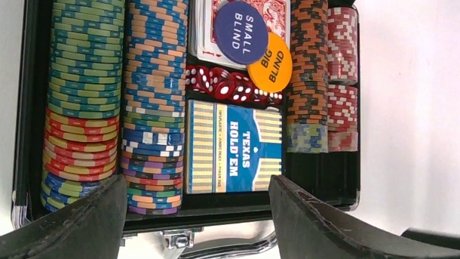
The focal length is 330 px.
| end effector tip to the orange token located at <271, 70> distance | 5.9 inches. |
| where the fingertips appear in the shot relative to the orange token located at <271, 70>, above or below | Below. |
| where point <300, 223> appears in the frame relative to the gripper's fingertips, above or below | Below. |
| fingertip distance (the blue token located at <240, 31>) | 5.6 inches. |
